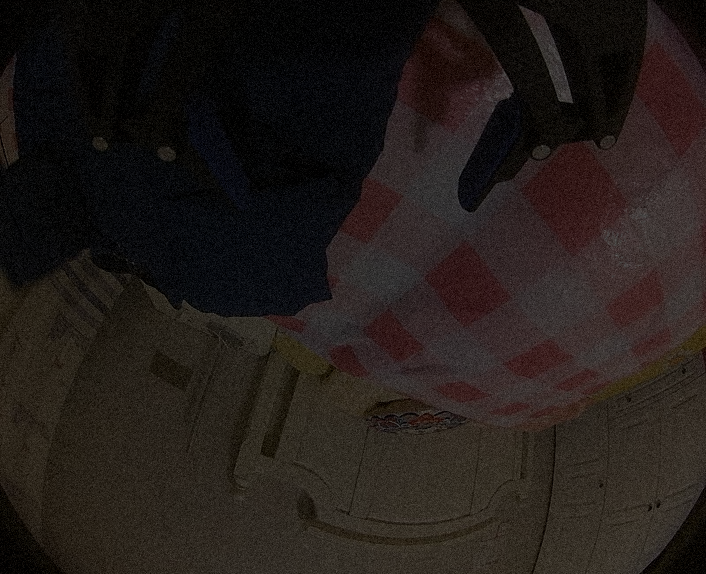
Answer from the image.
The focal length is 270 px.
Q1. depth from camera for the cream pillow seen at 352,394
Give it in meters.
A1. 0.828

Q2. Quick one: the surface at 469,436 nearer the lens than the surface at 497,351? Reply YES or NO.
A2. NO

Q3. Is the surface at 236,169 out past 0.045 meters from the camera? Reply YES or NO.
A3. YES

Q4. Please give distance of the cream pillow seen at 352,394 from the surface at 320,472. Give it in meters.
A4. 0.348

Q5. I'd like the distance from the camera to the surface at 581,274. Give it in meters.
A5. 0.137

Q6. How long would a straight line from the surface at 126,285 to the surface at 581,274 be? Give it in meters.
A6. 1.377

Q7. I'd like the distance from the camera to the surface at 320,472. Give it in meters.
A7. 0.811

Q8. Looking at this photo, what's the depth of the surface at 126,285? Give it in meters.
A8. 0.890

